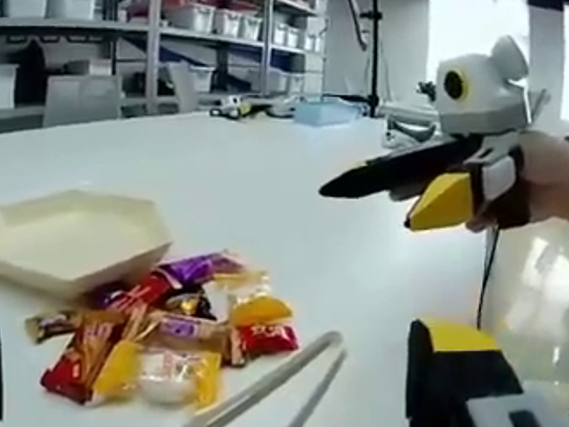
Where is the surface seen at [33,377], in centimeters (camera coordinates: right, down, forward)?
(-15.4, 11.6, 18.0)

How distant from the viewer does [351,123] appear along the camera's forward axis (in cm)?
155.6

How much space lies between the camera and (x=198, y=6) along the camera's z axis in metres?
2.62

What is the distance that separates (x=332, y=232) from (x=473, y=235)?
0.738 ft

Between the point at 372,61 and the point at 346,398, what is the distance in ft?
7.21

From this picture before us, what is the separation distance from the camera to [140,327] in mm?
240

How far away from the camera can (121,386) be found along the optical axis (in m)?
0.19

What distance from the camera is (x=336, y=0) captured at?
15.456 feet

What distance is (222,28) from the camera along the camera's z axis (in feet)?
9.52

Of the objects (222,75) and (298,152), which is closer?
(298,152)

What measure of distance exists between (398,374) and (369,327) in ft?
0.19

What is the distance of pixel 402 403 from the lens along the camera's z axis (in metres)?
0.22

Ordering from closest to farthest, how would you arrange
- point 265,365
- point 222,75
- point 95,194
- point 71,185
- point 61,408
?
1. point 61,408
2. point 265,365
3. point 95,194
4. point 71,185
5. point 222,75

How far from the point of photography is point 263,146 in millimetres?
934

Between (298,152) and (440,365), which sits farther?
(298,152)

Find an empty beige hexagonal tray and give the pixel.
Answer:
[73, 237]

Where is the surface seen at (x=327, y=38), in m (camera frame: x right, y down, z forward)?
(0.709, -2.423, 4.758)

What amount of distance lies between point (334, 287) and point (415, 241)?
176mm
